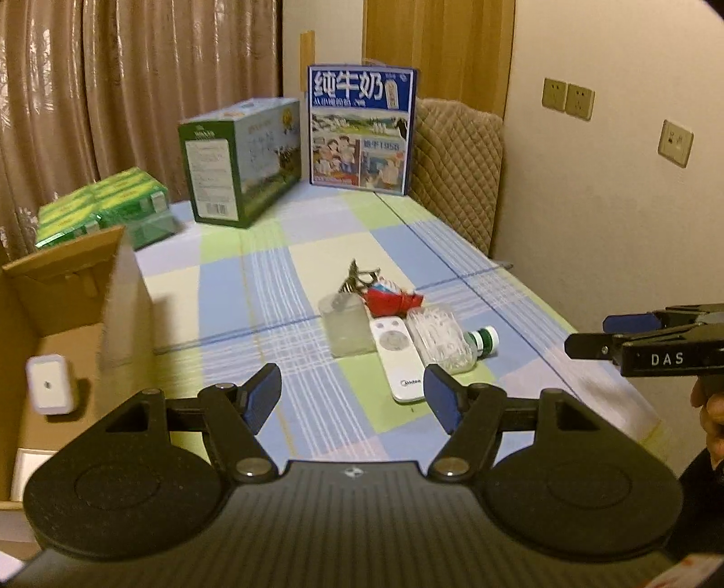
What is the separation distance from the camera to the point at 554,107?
0.733m

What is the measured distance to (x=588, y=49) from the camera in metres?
0.548

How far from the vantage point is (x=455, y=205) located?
92.0 cm

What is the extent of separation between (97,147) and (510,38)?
1.602 metres

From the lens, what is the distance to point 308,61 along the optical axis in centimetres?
91.7

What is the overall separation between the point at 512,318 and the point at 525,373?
0.096 meters

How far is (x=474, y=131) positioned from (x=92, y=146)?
150.8 cm

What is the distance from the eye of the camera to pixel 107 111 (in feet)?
3.227

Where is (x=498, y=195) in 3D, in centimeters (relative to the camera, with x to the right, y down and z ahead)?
(48.8, -31.2, 104.2)

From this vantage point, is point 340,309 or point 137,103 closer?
point 340,309

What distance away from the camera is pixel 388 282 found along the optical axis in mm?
402

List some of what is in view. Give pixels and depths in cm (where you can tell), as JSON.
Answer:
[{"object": "table", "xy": [272, 290], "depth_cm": 45.5}, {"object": "green milk carton", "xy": [245, 158], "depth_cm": 52.7}, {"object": "cardboard box", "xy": [122, 290], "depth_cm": 27.5}, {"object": "frosted clear box", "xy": [346, 328]}, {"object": "quilted chair", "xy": [457, 163], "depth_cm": 85.4}, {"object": "hair clip", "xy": [360, 276]}]

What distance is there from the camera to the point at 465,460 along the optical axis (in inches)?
2.43

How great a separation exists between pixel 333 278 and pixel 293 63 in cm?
106.0

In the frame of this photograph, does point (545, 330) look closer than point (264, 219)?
Yes

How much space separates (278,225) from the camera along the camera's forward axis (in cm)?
60.1

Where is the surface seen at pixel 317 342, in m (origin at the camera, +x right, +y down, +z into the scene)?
(-0.042, 0.062, 0.382)

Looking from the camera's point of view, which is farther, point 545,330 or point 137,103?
point 137,103
